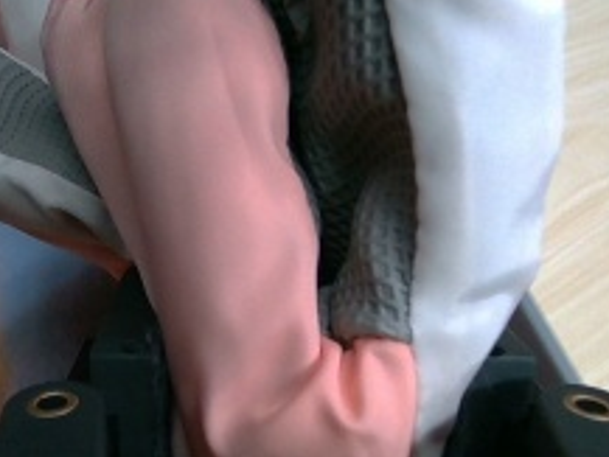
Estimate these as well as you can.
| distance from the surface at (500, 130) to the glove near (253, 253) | 0.029 m |
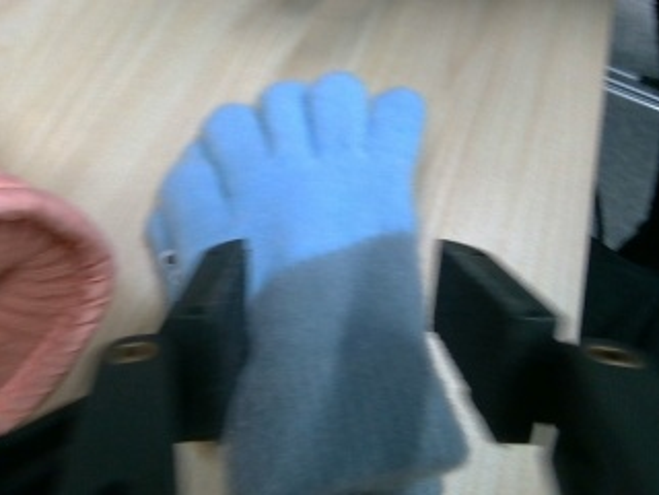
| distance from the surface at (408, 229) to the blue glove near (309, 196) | 0.031 m |
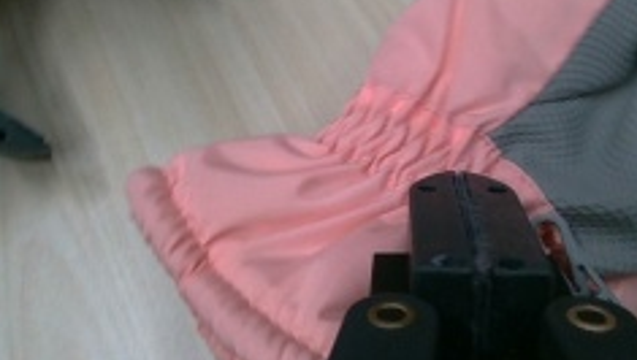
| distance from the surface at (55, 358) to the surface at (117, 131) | 0.069 m |
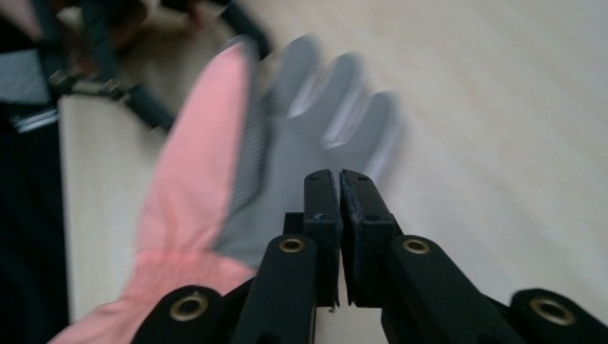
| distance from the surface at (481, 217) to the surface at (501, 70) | 0.108 m |
